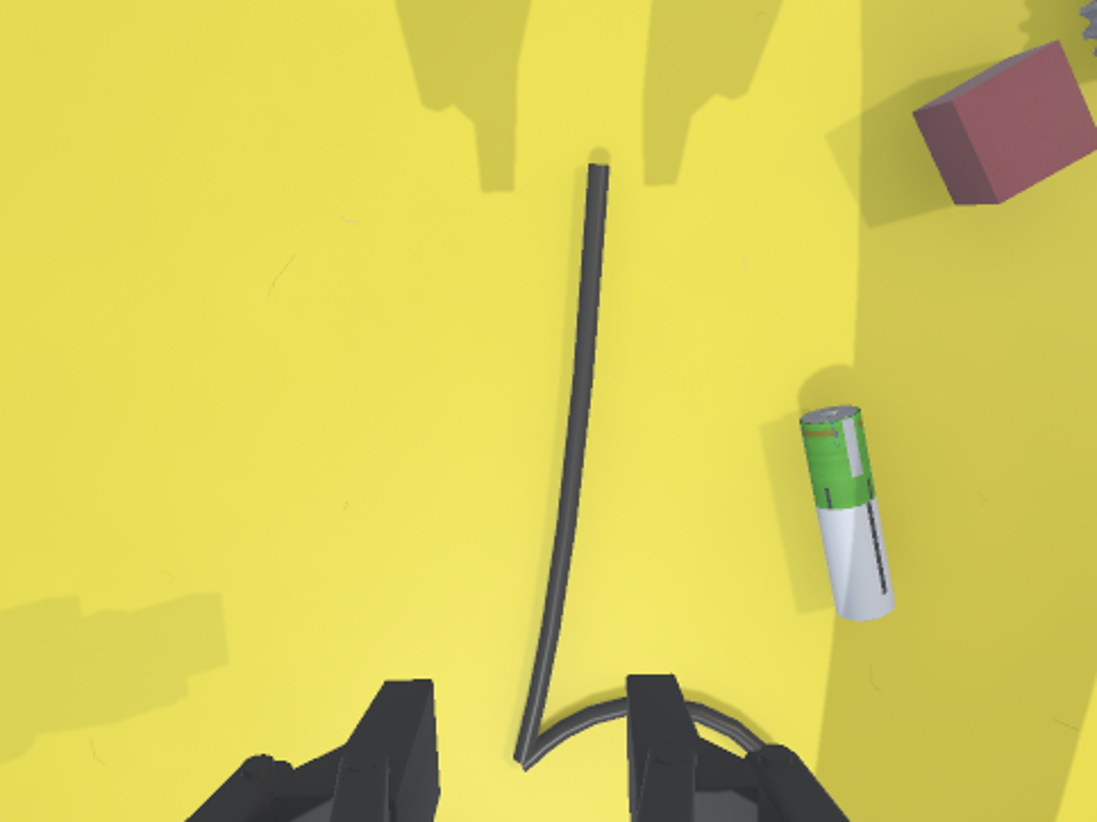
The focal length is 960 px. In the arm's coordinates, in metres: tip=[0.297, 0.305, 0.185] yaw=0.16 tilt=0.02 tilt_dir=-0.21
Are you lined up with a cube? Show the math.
Cube: at (1009, 126)
Where the gripper would land: (547, 507)
Error right in the image ≈ 0.125 m
Error up in the image ≈ 0.110 m
Image right, in the arm's axes = (cos(yaw), sin(yaw)) = (cos(0.16), sin(0.16)) = (0.987, 0.159)
Image up, in the arm's axes = (-sin(yaw), cos(yaw)) = (-0.159, 0.987)
Move = error right * image right + error up * image up = 0.125 * (0.987, 0.159) + 0.110 * (-0.159, 0.987) = (0.106, 0.128) m
New position = tip + move = (0.297, 0.305) + (0.106, 0.128) = (0.403, 0.433) m
Length of the move = sqrt(0.106^2 + 0.128^2) = 0.166 m
Lined up (within 0.02 m)? 0.166 >= 0.02, so no
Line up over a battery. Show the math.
Battery: at (848, 512)
Where the gripper would land: (547, 507)
Error right in the image ≈ 0.090 m
Error up in the image ≈ 0.002 m
Image right, in the arm's axes = (cos(yaw), sin(yaw)) = (cos(0.16), sin(0.16)) = (0.987, 0.159)
Image up, in the arm's axes = (-sin(yaw), cos(yaw)) = (-0.159, 0.987)
Move = error right * image right + error up * image up = 0.090 * (0.987, 0.159) + 0.002 * (-0.159, 0.987) = (0.089, 0.016) m
New position = tip + move = (0.297, 0.305) + (0.089, 0.016) = (0.386, 0.321) m
Length of the move = sqrt(0.089^2 + 0.016^2) = 0.090 m
Lined up before moving (within 0.02 m)? 0.090 >= 0.02, so no
